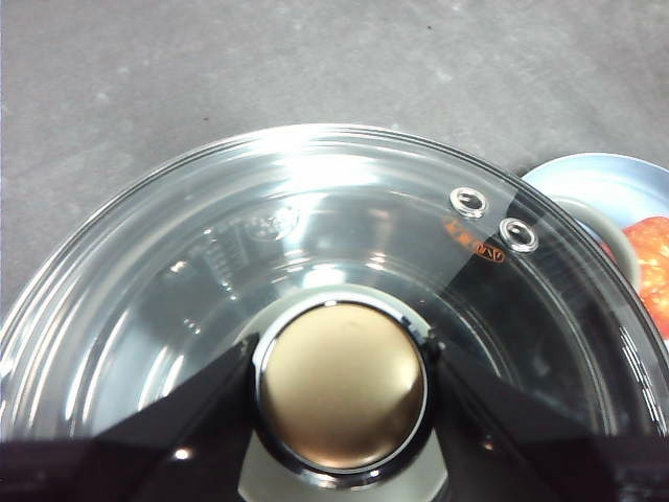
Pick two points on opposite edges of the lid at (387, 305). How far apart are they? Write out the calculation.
Actual size ≈ 19.9 cm
Edges: (16, 305), (640, 305)
Size in pixels = 640 − 16 = 624 px
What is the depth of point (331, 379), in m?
0.104
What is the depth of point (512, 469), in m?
0.076
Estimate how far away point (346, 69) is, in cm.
42.4
